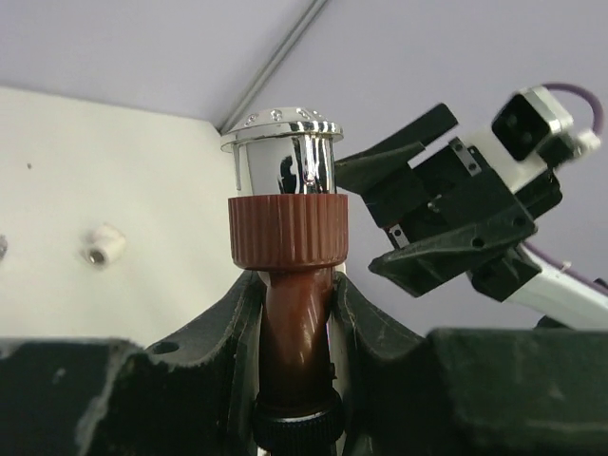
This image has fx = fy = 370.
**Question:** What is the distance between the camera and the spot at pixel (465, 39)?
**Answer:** Around 74.7 cm

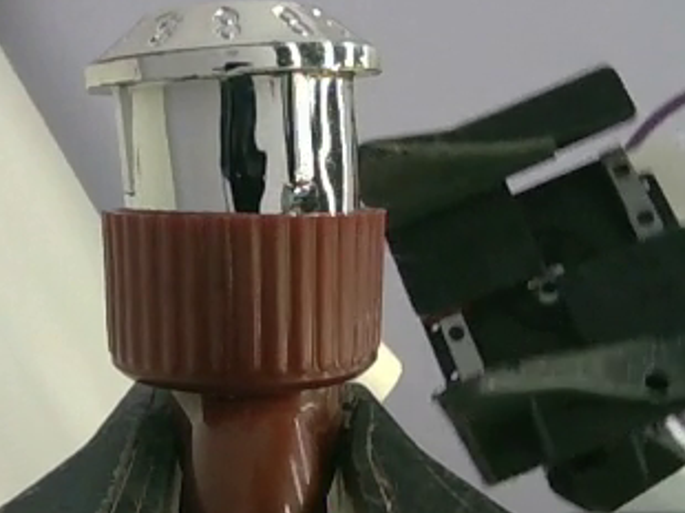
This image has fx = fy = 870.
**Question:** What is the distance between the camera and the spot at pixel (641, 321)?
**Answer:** Around 29.0 cm

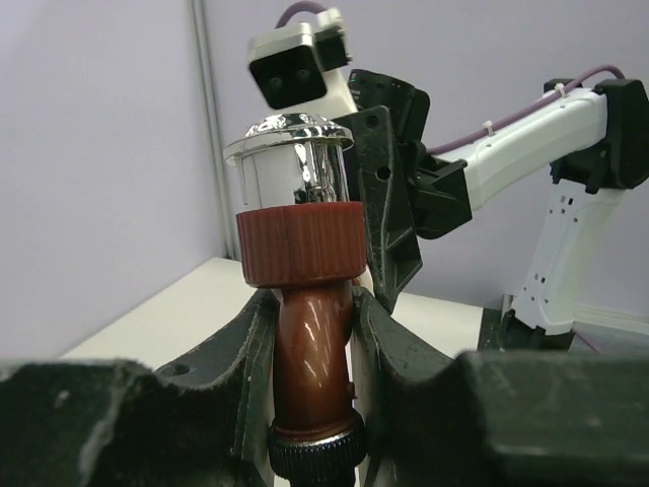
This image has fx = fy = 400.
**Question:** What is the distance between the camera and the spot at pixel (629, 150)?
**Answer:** Around 40.5 cm

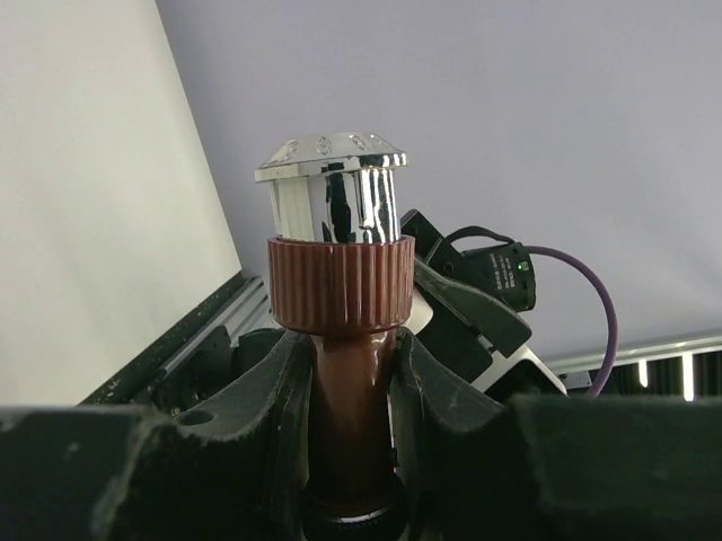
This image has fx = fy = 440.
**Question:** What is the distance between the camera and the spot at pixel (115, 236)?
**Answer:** Around 50.5 cm

